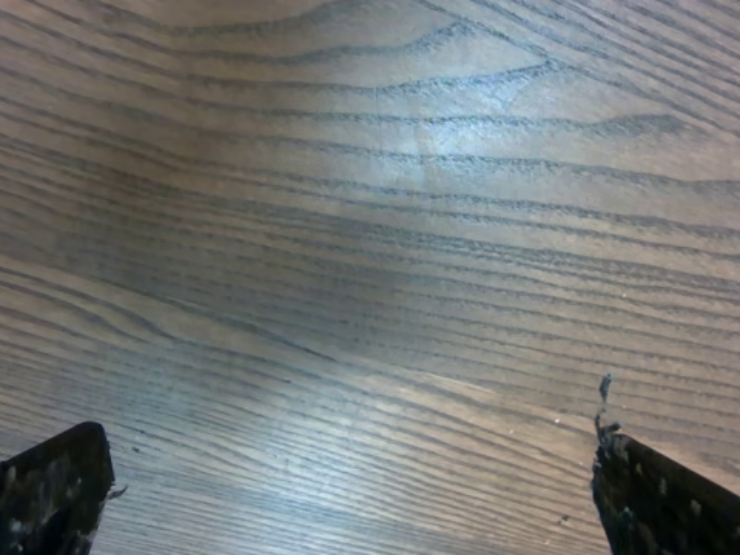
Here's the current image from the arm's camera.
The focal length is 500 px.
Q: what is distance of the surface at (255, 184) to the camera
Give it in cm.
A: 17.0 cm
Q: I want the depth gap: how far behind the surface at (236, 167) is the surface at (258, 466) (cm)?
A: 3.6 cm
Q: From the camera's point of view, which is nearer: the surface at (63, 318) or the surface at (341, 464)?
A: The surface at (63, 318)
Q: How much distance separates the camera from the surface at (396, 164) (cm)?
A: 17.2 cm
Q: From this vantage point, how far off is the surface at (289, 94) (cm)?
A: 16.2 cm
